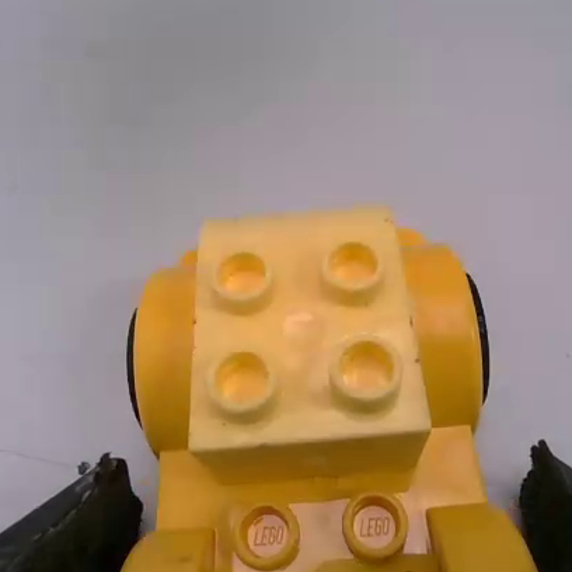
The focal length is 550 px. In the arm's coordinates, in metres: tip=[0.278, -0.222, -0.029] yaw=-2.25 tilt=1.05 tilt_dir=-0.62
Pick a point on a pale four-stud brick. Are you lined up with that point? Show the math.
Pale four-stud brick: at (302, 324)
Where the gripper would land if lowered straight down: (323, 488)
Gap right in the picture ~ 0.000 m
Gap up in the picture ~ 0.016 m
Picture right, in the arm's axes = (cos(yaw), sin(yaw)) = (cos(-2.25), sin(-2.25)) = (-0.628, -0.778)
Picture up, in the arm's axes = (-sin(yaw), cos(yaw)) = (0.778, -0.628)
Move = gap right * picture right + gap up * picture up = 0.000 * (-0.628, -0.778) + 0.016 * (0.778, -0.628) = (0.012, -0.010) m
New position = tip + move = (0.278, -0.222) + (0.012, -0.010) = (0.290, -0.232) m
Length of the move = sqrt(0.012**2 + (-0.010)**2) = 0.016 m
Lined up (within 0.02 m)? 0.016 < 0.02, so yes
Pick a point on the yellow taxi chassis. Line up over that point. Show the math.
Yellow taxi chassis: at (447, 327)
Where the gripper would land if lowered straight down: (323, 488)
Gap right in the picture ~ 0.022 m
Gap up in the picture ~ 0.019 m
Picture right, in the arm's axes = (cos(yaw), sin(yaw)) = (cos(-2.25), sin(-2.25)) = (-0.628, -0.778)
Picture up, in the arm's axes = (-sin(yaw), cos(yaw)) = (0.778, -0.628)
Move = gap right * picture right + gap up * picture up = 0.022 * (-0.628, -0.778) + 0.019 * (0.778, -0.628) = (0.001, -0.029) m
New position = tip + move = (0.278, -0.222) + (0.001, -0.029) = (0.279, -0.251) m
Length of the move = sqrt(0.001**2 + (-0.029)**2) = 0.029 m
Lined up to begin with (within 0.02 m)? 0.029 >= 0.02, so no
